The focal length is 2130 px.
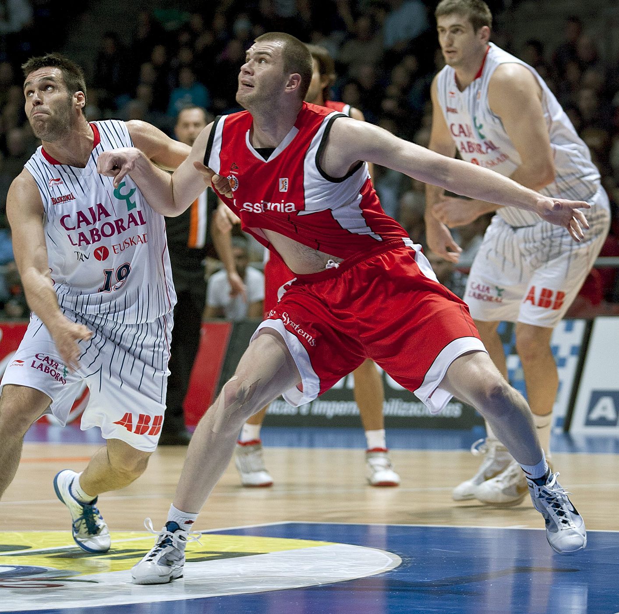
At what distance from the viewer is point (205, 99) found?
30.0 metres

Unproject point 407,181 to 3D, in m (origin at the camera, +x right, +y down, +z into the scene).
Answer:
(1.17, -1.50, 25.59)

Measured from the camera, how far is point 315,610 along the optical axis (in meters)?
6.06

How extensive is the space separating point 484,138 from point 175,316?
7.49 m

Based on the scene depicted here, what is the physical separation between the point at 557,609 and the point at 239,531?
11.2 ft

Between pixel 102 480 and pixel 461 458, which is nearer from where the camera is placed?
pixel 102 480

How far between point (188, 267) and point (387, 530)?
8.99 m

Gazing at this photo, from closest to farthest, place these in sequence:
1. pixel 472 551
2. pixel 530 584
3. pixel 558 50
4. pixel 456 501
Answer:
pixel 530 584, pixel 472 551, pixel 456 501, pixel 558 50

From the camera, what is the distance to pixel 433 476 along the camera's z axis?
547 inches

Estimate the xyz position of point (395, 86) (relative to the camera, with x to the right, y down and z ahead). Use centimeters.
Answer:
(113, -289, 2800)

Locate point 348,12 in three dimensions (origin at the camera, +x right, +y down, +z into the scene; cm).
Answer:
(56, -424, 3077)

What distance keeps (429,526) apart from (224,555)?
172 centimetres

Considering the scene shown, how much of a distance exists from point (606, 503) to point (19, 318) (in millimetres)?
13800

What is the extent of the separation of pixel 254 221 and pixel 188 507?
3.90 ft

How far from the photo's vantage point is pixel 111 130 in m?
8.71

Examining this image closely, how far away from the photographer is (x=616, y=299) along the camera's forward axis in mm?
21266

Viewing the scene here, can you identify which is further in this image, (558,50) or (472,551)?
(558,50)

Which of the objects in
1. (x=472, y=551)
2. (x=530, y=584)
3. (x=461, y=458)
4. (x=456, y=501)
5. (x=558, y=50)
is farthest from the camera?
(x=558, y=50)

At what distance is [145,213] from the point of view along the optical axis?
8602 millimetres

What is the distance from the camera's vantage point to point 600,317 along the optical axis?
19.8 m

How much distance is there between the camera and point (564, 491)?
7.61 m

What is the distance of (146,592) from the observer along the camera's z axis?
664 cm

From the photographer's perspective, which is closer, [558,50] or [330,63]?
[330,63]
